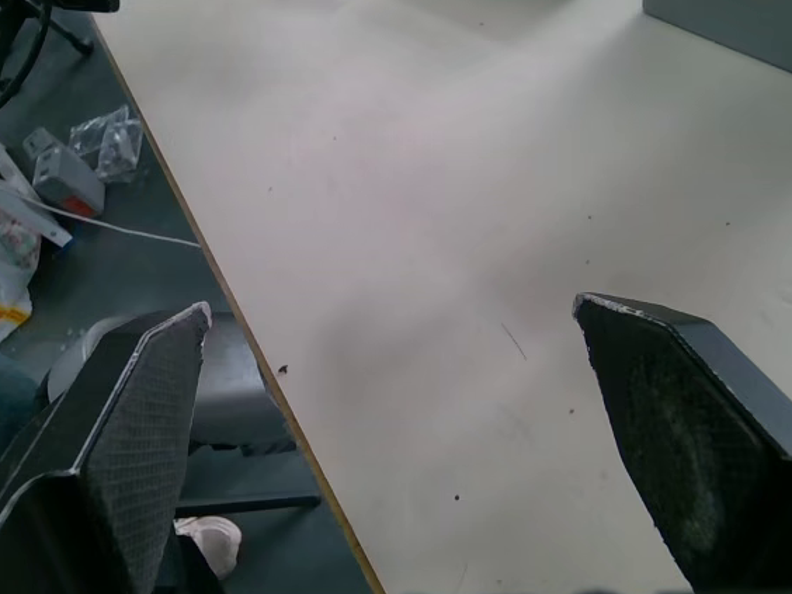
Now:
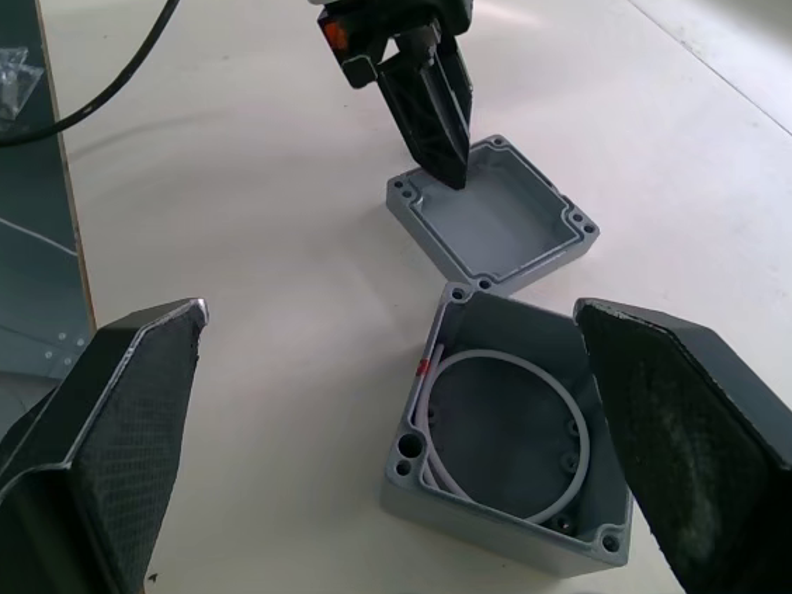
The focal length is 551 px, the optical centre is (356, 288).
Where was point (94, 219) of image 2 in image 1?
[155, 100]
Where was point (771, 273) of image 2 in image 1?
out of view
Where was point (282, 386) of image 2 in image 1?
[379, 156]
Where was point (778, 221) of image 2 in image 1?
out of view
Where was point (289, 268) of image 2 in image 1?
[354, 51]
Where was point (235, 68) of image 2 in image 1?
out of view
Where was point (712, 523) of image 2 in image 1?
on the gripper
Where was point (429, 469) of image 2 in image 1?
moved
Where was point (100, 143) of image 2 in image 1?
[144, 40]
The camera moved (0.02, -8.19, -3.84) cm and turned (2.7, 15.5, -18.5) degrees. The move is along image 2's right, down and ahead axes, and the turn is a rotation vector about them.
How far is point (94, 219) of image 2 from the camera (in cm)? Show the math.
Match in image 1: (155, 100)
Lens distortion: small
Without the rotation = (155, 100) rotated by (-2.7, -15.5, 18.5) degrees = (51, 20)
Disparity in y = 20 - 219 = -199 px
Pixels from centre = 20 - 288 = -268 px
Depth = (focal length * move down - pixels from centre * move ahead) / disparity = (551 * (-8.19) - (-268) * (-3.84)) / (-199) = (-4512.69 - 1029.12) / (-199) = -5541.81 / (-199) = 27.8 cm
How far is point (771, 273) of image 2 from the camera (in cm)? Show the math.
Match in image 1: out of view, so can't triangulate
Depth ~ 25.9 cm
